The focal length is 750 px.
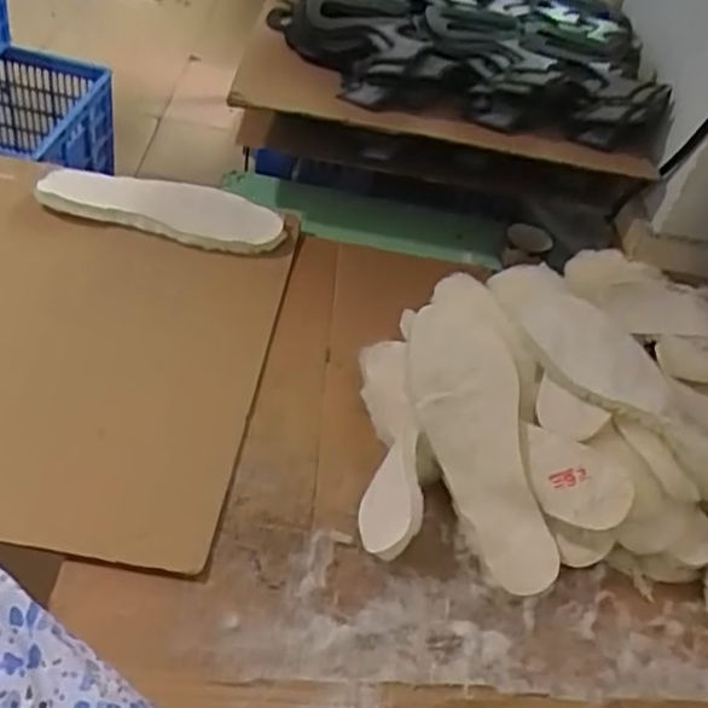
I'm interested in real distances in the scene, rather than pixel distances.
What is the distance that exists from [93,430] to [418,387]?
0.564 m

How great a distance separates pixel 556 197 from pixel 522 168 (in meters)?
0.073

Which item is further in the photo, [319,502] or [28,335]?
[28,335]

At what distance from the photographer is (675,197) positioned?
90.5cm

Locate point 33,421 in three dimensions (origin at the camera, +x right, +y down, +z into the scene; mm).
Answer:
(-437, 91, 1020)

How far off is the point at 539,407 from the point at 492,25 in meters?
0.510

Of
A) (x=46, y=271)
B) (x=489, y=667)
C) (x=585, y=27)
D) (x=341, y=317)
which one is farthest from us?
(x=585, y=27)

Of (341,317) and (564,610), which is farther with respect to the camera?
(341,317)

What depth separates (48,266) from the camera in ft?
2.998

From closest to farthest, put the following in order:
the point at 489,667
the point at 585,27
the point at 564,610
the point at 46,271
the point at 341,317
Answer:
the point at 489,667 → the point at 564,610 → the point at 341,317 → the point at 46,271 → the point at 585,27

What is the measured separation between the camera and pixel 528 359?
691mm

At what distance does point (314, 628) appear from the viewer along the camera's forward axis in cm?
56.4

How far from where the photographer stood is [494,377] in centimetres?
66.3

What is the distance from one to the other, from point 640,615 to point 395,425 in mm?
260

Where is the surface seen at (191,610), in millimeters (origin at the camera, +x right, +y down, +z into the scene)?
(-122, 192, 561)

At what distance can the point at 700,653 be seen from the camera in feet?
1.991

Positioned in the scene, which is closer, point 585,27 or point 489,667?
point 489,667

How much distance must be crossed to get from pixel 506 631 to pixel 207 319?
1.700ft

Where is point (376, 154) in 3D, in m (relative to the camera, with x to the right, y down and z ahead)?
(0.028, -0.255, 0.953)

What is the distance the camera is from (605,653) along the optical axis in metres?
0.588

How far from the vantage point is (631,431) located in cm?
64.6

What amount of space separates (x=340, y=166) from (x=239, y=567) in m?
0.561

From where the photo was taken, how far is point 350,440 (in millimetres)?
716
